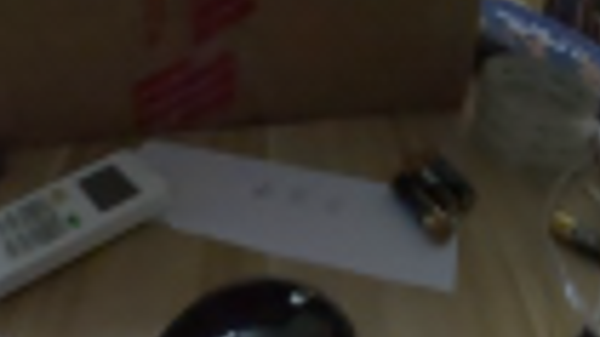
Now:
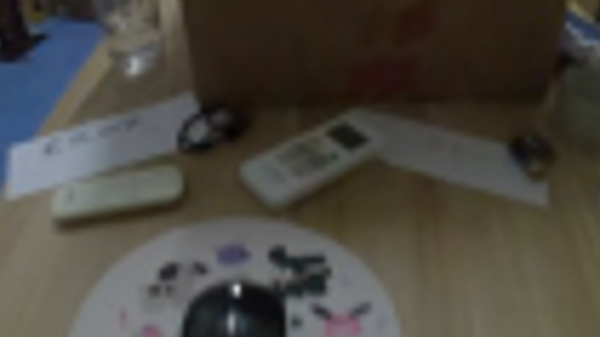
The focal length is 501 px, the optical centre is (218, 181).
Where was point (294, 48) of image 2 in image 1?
[45, 59]
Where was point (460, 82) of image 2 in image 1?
[314, 91]
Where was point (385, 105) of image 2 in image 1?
[199, 134]
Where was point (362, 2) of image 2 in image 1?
out of view
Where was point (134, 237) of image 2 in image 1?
out of view
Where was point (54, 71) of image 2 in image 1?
out of view
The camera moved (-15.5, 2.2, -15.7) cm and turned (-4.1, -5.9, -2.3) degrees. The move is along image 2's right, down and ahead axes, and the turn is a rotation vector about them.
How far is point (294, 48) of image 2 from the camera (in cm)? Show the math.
Match in image 1: (45, 59)
Lens distortion: too large to triangulate
Depth by eye ≈ 47.9 cm
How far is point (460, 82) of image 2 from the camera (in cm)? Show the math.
Match in image 1: (314, 91)
Lens distortion: too large to triangulate
Depth by eye ≈ 49.1 cm
